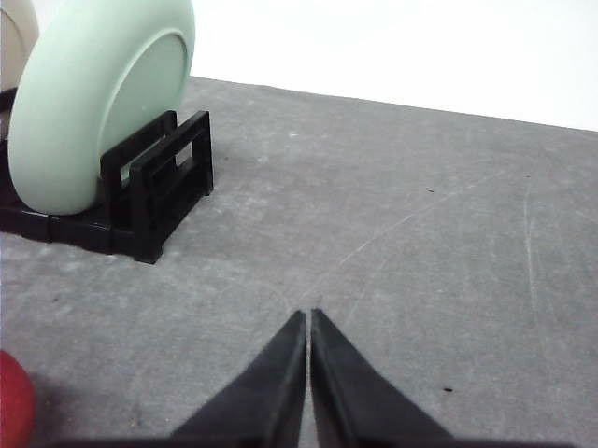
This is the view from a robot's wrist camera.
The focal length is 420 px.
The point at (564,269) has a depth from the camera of three hundred fifty-one millimetres.
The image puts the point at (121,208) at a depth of three hundred thirteen millimetres.
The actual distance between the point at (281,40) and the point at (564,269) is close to five hundred twenty-three millimetres.
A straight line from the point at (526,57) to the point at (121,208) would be five hundred ninety-nine millimetres long.
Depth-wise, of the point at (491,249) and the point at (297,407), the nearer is the point at (297,407).
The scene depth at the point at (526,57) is six hundred twenty-two millimetres.
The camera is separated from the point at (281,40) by six hundred seventy-one millimetres.
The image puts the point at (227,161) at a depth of four hundred sixty-seven millimetres.
